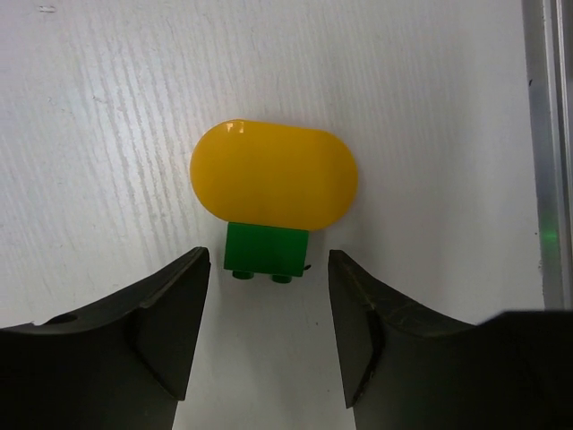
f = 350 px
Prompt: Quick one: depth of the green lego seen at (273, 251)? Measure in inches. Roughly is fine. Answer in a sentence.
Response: The estimated depth of the green lego seen at (273, 251) from the camera is 5 in.

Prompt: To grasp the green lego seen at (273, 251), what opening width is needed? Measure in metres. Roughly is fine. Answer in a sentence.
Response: A grasp on the green lego seen at (273, 251) requires a jaw opening of about 0.02 m.

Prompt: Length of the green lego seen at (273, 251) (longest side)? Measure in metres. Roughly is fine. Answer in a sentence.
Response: Along its longest axis, the green lego seen at (273, 251) measures 0.03 m.

